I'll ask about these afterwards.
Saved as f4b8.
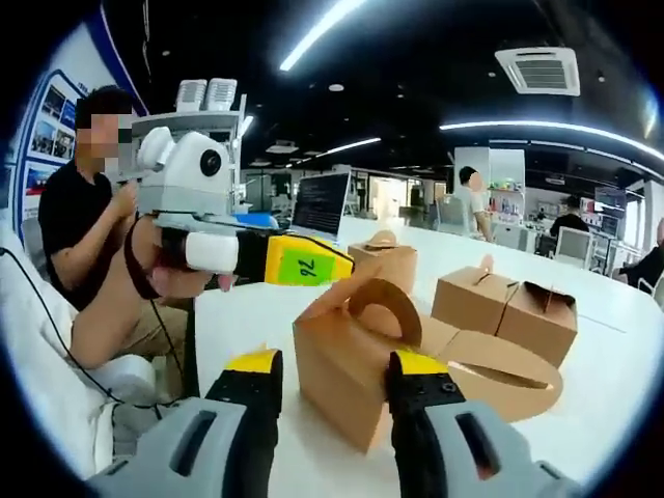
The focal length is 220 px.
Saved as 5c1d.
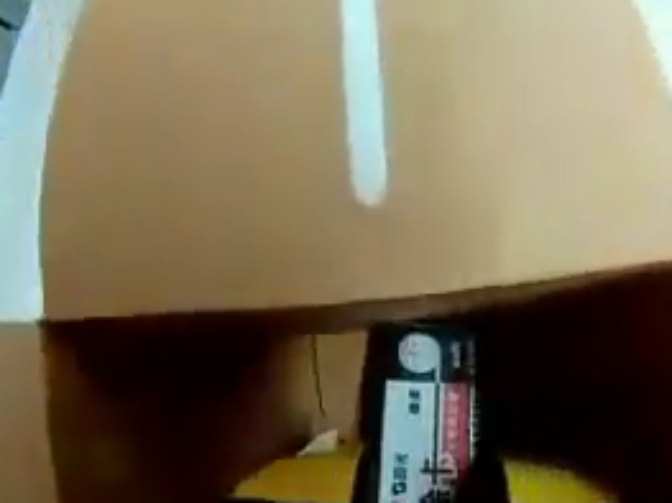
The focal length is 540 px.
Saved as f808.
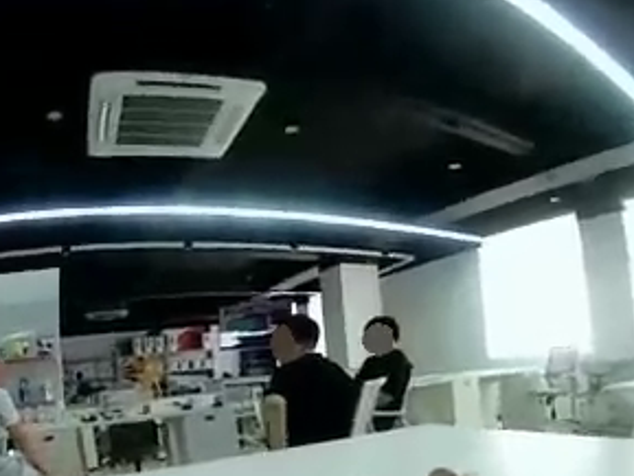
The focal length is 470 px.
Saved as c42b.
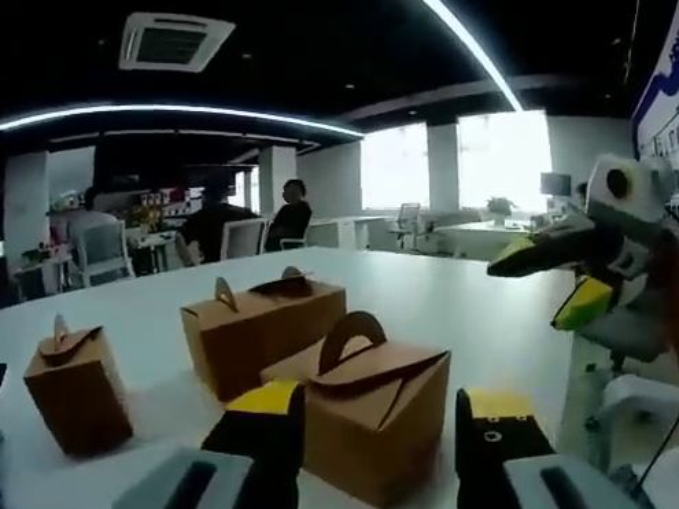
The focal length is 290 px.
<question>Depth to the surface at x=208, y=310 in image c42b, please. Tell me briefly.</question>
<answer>It's roughly 0.29 meters from the lens.</answer>
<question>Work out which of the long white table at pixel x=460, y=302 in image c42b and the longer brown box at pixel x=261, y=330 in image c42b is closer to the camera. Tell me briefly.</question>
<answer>It looks like the longer brown box is nearer.</answer>
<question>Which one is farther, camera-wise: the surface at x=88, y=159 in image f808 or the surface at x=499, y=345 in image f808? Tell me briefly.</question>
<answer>The surface at x=499, y=345 in image f808, it's more distant.</answer>
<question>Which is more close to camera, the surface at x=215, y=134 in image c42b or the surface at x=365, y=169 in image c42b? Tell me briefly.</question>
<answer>The surface at x=215, y=134 in image c42b, it seems.</answer>
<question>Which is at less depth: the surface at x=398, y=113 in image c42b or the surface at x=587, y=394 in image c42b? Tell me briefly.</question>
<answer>The surface at x=587, y=394 in image c42b, by the look of it.</answer>
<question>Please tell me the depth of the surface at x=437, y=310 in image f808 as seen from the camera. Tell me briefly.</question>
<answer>The camera is 5.96 meters from the surface at x=437, y=310 in image f808.</answer>
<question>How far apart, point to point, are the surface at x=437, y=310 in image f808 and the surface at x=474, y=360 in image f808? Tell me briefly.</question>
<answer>roughly 0.88 meters</answer>
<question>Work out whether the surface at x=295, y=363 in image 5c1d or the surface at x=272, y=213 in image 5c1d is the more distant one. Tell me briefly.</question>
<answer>The surface at x=295, y=363 in image 5c1d, by depth.</answer>
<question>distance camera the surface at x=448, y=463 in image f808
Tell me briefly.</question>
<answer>The camera is 0.82 meters from the surface at x=448, y=463 in image f808.</answer>
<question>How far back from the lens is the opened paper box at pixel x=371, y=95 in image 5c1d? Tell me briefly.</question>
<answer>Depth: 0.06 meters.</answer>
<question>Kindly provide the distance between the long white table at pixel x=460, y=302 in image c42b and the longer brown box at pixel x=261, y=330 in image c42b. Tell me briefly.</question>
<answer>They're about 0.38 meters apart.</answer>
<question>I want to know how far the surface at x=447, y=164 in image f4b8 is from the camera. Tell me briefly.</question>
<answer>Depth: 4.65 meters.</answer>
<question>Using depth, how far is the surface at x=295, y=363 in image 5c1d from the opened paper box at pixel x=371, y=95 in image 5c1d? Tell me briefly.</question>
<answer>Best guess: 0.09 meters.</answer>
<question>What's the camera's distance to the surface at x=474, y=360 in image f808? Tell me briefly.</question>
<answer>The depth is 5.35 meters.</answer>
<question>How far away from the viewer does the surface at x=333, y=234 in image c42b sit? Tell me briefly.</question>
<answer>Roughly 4.37 meters from the viewpoint.</answer>
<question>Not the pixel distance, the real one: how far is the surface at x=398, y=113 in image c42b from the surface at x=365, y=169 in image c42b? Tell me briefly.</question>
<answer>About 1.33 meters, straight-line.</answer>
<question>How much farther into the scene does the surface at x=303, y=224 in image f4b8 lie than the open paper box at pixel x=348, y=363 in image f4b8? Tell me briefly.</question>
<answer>Approximately 0.78 meters.</answer>
